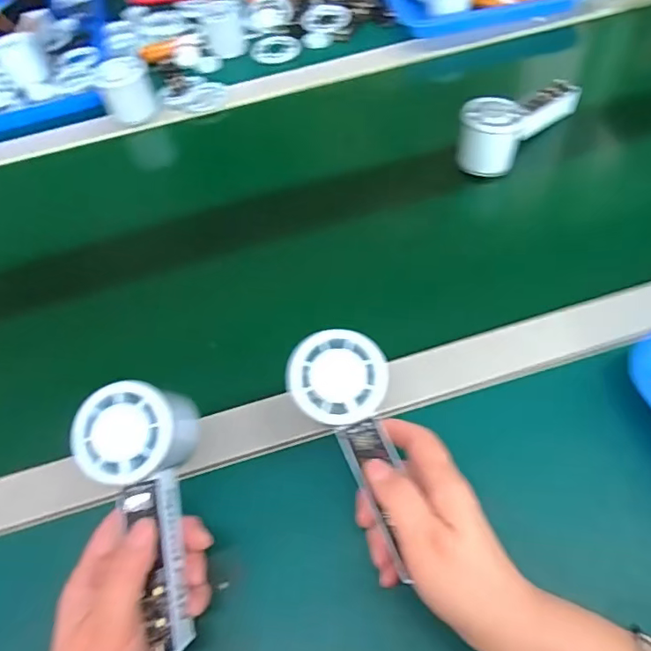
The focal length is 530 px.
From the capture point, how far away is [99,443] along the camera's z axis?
1.021ft

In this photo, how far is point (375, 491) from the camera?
0.306 meters

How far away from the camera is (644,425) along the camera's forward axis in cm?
35.5

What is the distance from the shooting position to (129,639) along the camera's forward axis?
0.942ft

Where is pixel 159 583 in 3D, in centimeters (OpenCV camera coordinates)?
(-9.5, 14.7, 31.0)

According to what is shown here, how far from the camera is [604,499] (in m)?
0.354

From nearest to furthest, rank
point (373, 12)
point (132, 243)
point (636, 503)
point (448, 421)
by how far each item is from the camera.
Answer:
point (636, 503) < point (448, 421) < point (132, 243) < point (373, 12)

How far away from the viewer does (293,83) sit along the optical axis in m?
0.664

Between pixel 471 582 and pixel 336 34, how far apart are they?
2.177 feet

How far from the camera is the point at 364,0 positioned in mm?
715

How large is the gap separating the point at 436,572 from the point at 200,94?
1.974ft

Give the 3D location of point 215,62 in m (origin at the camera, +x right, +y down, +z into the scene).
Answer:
(-0.148, -0.354, 0.691)

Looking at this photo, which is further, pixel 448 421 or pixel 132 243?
pixel 132 243

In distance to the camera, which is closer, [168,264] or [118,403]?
[118,403]

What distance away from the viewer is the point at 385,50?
66.4 centimetres

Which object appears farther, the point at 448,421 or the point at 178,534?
the point at 448,421

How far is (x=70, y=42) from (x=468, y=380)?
0.739m

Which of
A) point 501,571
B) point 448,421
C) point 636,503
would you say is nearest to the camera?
point 501,571

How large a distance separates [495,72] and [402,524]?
0.747 meters

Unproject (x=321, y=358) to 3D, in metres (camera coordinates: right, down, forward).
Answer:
(-0.002, 0.020, 0.325)

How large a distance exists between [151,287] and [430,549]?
0.499 meters

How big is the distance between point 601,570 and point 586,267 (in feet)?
2.711

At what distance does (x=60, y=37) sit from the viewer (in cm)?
73.8
